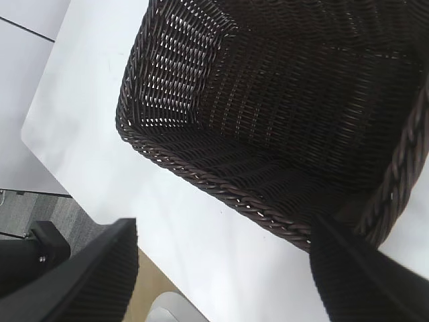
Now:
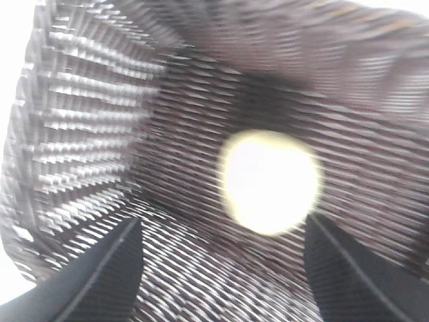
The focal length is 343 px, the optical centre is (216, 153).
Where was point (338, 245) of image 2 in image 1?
on the gripper
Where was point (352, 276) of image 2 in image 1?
on the gripper
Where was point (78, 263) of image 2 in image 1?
on the gripper
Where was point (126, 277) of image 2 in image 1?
on the gripper
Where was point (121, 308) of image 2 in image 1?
on the gripper
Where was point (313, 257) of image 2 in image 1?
on the gripper
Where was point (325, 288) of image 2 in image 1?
on the gripper
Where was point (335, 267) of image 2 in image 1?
on the gripper
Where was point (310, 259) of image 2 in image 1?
on the gripper
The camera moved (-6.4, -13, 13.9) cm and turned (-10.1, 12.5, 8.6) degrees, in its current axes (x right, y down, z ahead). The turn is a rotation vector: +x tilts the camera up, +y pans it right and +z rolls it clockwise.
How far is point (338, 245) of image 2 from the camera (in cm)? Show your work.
Same point in image 1: it moves with the camera, so can't triangulate
Depth ≈ 9.5 cm
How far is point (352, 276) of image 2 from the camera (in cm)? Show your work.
Same point in image 1: it moves with the camera, so can't triangulate
Depth ≈ 8.4 cm
